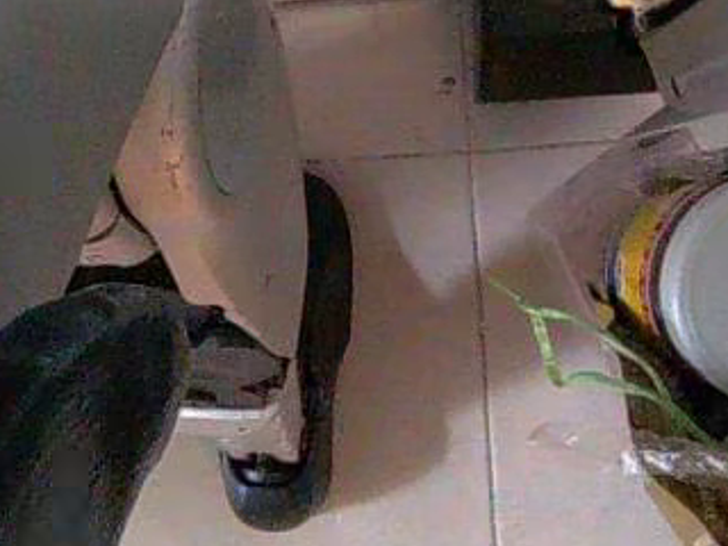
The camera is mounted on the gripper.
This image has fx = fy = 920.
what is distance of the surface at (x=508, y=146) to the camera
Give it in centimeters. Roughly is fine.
About 55cm.
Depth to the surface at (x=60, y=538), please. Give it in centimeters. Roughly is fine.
About 7cm.
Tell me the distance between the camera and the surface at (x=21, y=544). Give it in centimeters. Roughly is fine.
About 7cm.
